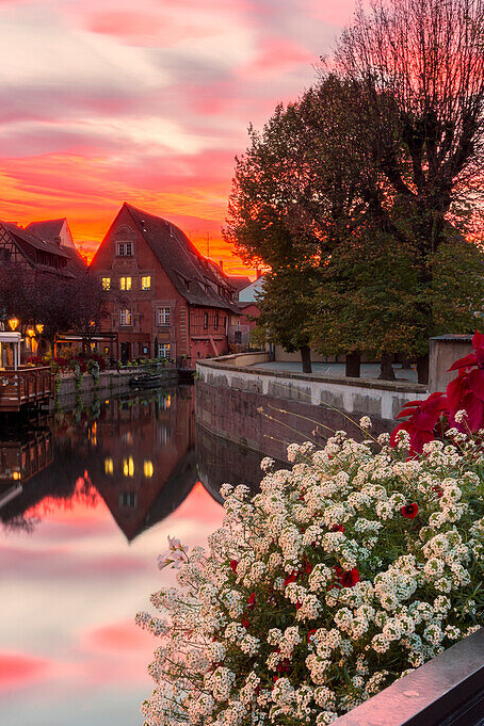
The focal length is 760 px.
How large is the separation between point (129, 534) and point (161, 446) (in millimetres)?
11340

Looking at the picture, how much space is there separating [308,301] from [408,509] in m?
18.7

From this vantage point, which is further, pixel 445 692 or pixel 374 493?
pixel 374 493

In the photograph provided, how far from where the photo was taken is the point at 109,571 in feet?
42.9

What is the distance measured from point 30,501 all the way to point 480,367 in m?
17.0

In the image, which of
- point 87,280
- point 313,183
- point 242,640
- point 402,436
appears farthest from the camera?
point 87,280

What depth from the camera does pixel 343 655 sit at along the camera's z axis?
190 cm

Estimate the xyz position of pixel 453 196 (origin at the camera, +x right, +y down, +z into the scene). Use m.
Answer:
(4.99, -3.91, 18.12)

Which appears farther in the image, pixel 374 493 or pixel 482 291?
pixel 482 291

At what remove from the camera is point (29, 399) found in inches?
1255

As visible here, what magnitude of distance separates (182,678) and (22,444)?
84.0 feet

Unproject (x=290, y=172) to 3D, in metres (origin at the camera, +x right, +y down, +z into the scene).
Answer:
(1.67, -6.52, 26.51)

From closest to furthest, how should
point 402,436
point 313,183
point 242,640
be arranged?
point 242,640
point 402,436
point 313,183

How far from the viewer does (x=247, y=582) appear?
7.14 feet

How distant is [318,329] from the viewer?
1959cm

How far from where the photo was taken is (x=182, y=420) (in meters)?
34.5

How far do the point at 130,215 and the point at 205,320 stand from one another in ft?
36.3

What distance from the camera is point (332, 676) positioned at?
6.28 ft

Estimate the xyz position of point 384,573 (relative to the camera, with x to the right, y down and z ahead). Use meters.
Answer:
(0.35, 0.52, 1.84)

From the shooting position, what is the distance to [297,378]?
1921 centimetres

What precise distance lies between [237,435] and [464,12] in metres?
13.1

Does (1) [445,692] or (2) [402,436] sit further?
(2) [402,436]

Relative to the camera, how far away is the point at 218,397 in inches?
1047
